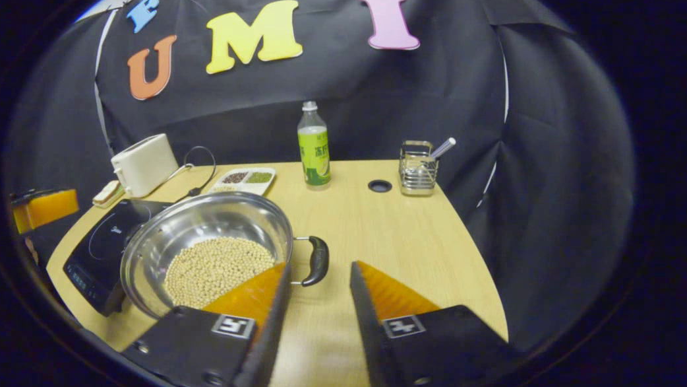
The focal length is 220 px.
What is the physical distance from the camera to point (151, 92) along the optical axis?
19.48 inches

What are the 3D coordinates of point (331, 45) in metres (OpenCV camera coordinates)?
(-0.022, -0.532, 0.521)

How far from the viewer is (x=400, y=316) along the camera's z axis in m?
0.081

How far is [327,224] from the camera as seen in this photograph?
38.0 centimetres

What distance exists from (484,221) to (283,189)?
0.881 m

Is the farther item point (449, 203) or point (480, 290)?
point (449, 203)

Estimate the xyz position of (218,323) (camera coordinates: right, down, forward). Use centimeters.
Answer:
(-4.8, 6.1, 5.9)

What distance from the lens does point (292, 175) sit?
54.7 cm

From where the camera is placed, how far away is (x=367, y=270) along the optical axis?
0.132 m

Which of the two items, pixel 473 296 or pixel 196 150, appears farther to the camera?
pixel 196 150

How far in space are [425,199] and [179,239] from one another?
48.8cm

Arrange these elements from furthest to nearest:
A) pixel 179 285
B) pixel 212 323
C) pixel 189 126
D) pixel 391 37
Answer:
pixel 189 126
pixel 391 37
pixel 179 285
pixel 212 323

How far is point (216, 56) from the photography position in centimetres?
49.9

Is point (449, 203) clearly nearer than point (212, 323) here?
No

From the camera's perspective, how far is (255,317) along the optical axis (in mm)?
74

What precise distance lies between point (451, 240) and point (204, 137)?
2.855 ft

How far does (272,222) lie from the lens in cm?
29.4

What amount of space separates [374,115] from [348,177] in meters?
0.300

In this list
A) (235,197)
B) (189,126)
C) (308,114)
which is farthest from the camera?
(189,126)

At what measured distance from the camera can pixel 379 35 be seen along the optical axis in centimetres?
48.7

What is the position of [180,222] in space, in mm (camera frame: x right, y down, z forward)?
(-282, 64, 289)

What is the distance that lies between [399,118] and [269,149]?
47.8 cm

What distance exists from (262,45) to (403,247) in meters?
0.768
